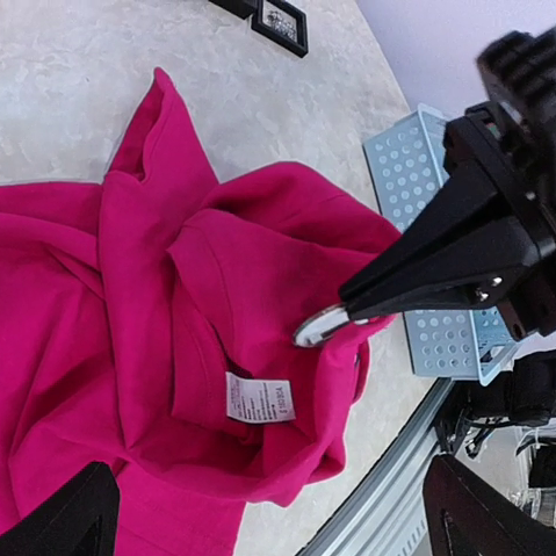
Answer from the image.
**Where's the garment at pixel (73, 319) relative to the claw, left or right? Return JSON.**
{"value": "left"}

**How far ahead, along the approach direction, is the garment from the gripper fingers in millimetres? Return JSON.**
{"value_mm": 113}

